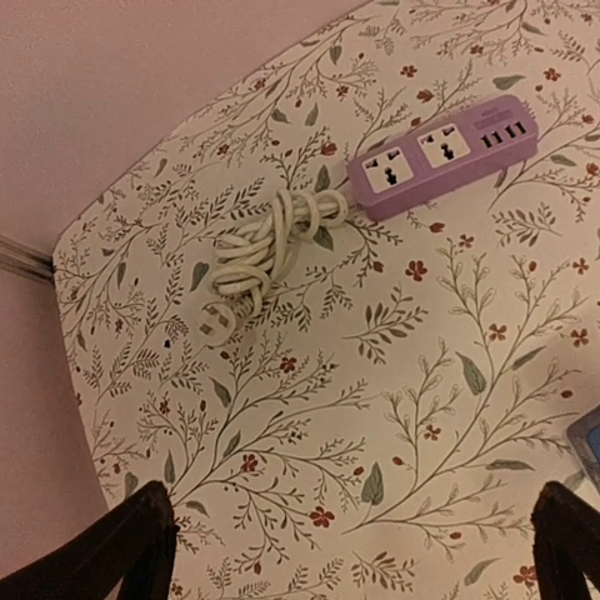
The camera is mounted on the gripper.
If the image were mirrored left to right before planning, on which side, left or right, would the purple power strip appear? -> left
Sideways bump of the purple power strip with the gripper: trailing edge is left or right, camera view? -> left
